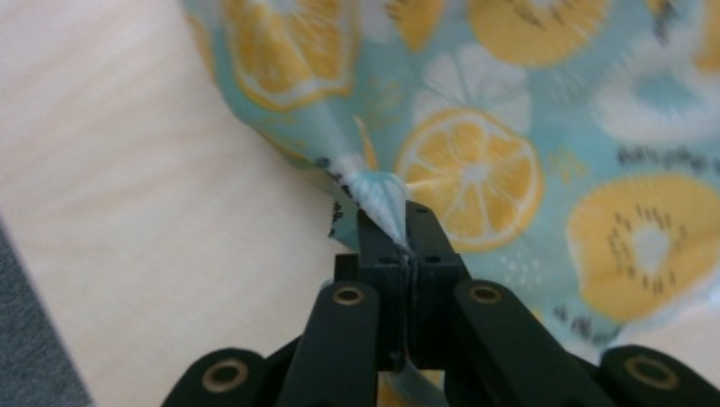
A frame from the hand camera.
Q1. Between the cloth located at x=381, y=193 and the spot at pixel x=485, y=327, what's closest to the camera?
A1. the spot at pixel x=485, y=327

Q2. Let me know the depth of the spot at pixel x=620, y=336. I need it in cm. Roughly is fine.
A2. 12 centimeters

Q3. The spot at pixel x=79, y=274 — depth? I need it in cm. Roughly is fine.
A3. 13 centimeters

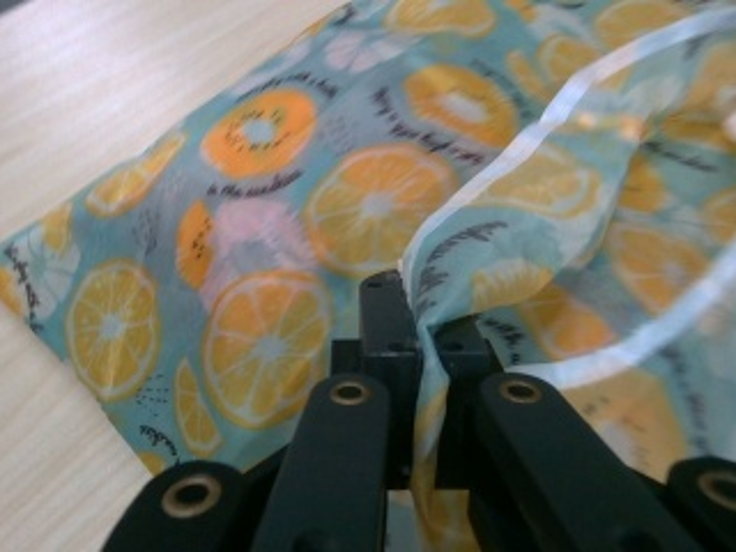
Q4. Let me know the depth of the spot at pixel x=727, y=304. I need it in cm. Roughly is fine.
A4. 17 centimeters

Q5. The spot at pixel x=410, y=196 — depth? I need it in cm. Roughly is fine.
A5. 16 centimeters

